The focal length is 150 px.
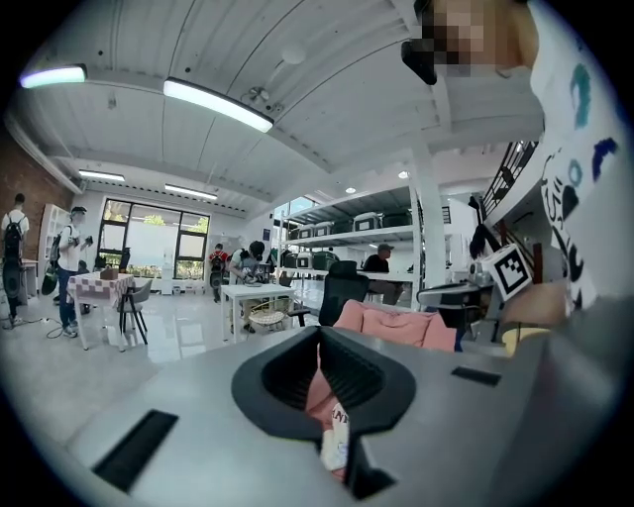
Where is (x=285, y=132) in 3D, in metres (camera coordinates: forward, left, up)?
(1.763, 0.415, 1.716)

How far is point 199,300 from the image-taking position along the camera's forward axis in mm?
3269

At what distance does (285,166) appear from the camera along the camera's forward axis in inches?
102.60

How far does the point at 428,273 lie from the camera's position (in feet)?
4.488

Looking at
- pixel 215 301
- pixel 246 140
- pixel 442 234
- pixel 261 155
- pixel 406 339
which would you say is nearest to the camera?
pixel 406 339

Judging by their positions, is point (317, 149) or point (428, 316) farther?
point (317, 149)

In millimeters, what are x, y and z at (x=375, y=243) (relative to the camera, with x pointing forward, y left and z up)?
(2011, -856, 135)

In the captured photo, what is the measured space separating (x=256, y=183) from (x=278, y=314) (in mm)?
2962

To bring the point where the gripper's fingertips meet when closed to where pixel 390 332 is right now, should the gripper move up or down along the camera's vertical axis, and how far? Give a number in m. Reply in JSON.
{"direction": "down", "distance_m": 0.384}

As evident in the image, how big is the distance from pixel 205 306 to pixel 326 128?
167.15 inches

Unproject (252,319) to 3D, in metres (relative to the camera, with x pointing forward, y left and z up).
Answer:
(1.474, 0.682, -0.726)

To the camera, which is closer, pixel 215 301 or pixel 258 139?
pixel 258 139

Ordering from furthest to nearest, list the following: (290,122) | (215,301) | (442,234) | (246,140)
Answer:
1. (215,301)
2. (246,140)
3. (290,122)
4. (442,234)

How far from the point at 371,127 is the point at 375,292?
2.401 m

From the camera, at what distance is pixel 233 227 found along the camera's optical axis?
178.65 inches

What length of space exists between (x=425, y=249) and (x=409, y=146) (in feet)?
4.630

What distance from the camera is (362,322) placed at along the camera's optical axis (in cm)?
84.6

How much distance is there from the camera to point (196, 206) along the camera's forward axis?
12.114 feet

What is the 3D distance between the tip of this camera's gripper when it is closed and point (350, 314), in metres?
0.855

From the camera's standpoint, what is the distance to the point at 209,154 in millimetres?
2035

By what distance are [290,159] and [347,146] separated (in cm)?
101.0

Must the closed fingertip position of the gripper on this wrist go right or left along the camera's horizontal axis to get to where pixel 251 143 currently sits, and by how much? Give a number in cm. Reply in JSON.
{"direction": "left", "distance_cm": 100.9}

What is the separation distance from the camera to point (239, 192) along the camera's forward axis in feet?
10.480

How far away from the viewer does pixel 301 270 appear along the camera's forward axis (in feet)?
6.777

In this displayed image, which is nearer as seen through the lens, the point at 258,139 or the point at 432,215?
the point at 432,215

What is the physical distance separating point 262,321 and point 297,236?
134.9 centimetres

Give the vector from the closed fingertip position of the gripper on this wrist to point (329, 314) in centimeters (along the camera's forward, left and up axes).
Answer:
(133.6, -13.7, -57.4)
